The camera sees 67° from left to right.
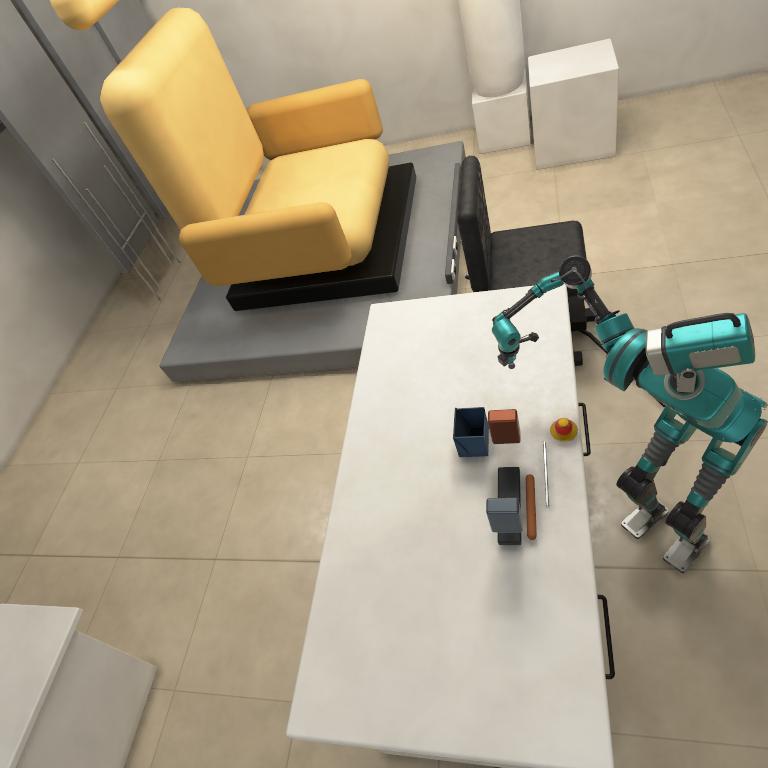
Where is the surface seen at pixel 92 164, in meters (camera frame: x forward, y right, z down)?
(3.937, -1.993, -1.501)

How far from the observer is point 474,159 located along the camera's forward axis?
268.4 cm

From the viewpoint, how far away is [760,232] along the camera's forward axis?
329.4 cm

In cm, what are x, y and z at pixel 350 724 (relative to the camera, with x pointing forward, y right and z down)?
(155.5, -9.0, 91.9)

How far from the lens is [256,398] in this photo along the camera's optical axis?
3552mm

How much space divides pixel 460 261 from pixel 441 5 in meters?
1.962

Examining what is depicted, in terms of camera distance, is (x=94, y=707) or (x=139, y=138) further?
(x=139, y=138)

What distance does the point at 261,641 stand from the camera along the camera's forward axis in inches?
101.66

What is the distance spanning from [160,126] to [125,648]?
2.613m

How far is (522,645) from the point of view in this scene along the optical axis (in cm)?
156.2

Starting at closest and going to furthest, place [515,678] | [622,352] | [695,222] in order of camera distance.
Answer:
[515,678], [622,352], [695,222]

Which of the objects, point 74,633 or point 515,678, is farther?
point 74,633

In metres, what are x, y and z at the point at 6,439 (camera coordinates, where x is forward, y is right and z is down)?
(3.816, -2.501, 0.368)

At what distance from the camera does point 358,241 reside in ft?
11.058

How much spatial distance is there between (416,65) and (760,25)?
7.977ft

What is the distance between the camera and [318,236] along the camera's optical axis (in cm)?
307.4

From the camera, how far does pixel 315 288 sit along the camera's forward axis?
3.586 metres

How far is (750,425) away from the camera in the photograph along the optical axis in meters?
1.794

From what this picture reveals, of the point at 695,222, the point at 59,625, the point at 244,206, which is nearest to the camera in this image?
the point at 59,625

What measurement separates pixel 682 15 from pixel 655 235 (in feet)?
5.978

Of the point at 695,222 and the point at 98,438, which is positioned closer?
the point at 695,222

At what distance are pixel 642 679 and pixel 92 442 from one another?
3316 millimetres

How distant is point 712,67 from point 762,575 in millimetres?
3842
